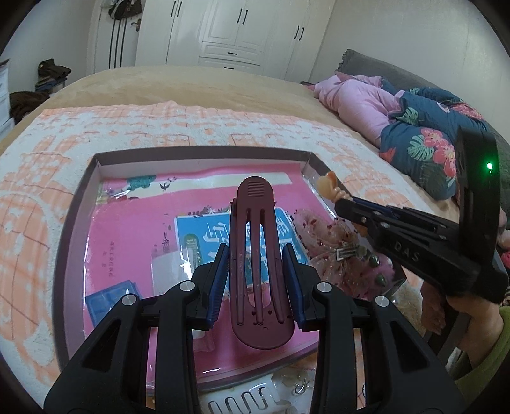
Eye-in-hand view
Prompt: From the camera's spot, on which side of the long maroon hair clip should I tell someone to look for the pink plastic-wrapped book, right or left?
Response: left

Prompt: Which thirds line could the pink plastic-wrapped book reach without crossing the centre of the frame: right or left?
Response: left

